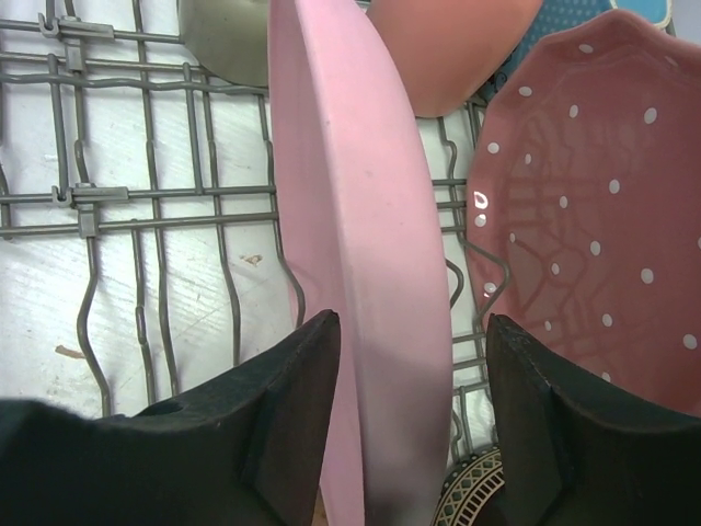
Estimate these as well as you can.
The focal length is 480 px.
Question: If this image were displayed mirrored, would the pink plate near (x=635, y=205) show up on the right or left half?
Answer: Left

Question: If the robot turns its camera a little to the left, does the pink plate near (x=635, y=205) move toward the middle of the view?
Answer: No

